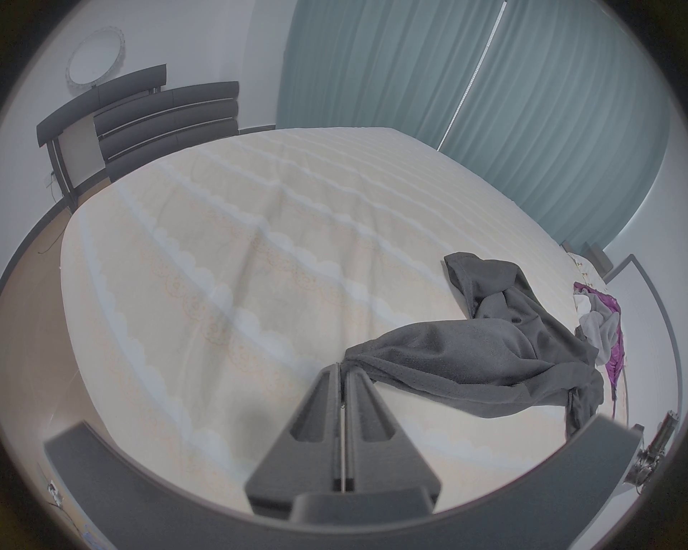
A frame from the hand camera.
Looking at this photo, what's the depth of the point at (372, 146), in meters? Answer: 0.518 meters
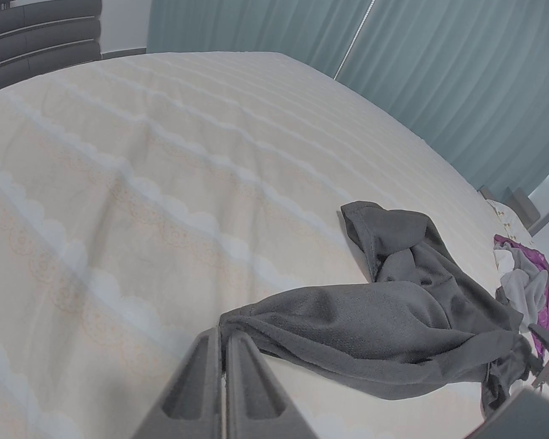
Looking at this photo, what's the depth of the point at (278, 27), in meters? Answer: 1.207 meters
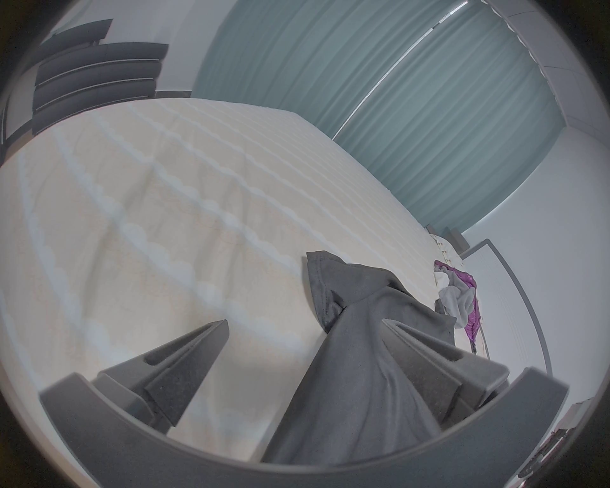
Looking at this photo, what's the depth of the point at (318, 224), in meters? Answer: 0.274 meters
